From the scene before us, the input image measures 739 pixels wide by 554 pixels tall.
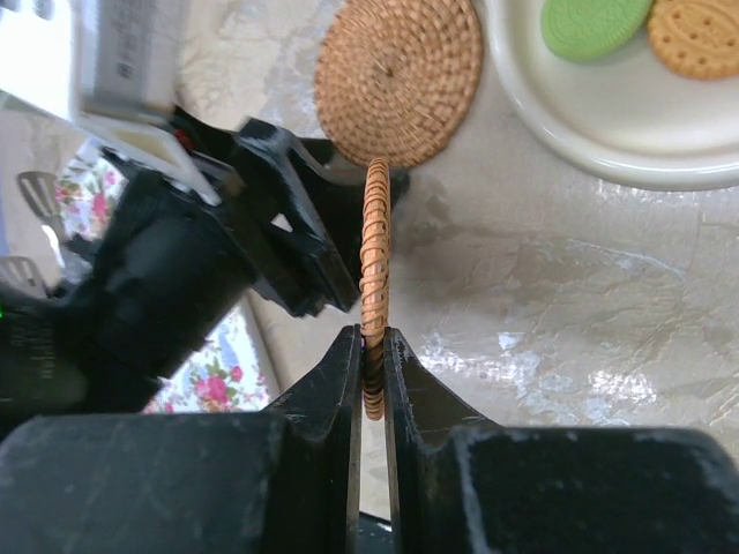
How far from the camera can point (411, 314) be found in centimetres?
26.4

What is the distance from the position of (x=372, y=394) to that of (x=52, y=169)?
53.7 cm

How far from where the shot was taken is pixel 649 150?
0.183 meters

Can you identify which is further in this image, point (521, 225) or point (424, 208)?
point (424, 208)

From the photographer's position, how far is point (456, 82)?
0.232 m

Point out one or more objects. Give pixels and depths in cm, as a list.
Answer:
- biscuit [699, 35]: 16.5 cm

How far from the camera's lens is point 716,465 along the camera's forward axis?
0.032 metres

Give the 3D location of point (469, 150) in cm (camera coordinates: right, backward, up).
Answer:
(4.7, -23.5, 6.9)

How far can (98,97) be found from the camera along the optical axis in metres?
0.116

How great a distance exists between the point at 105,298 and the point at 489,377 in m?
0.182

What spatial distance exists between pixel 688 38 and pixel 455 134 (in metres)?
0.104

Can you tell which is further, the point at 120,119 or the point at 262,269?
the point at 262,269

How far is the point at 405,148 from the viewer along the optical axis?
0.819 ft

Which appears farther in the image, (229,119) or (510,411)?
(229,119)

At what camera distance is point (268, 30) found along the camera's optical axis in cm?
30.1

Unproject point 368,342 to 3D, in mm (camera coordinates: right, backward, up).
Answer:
(-3, -130, -17)

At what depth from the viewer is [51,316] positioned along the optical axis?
0.149m

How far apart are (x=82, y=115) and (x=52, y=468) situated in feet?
0.368
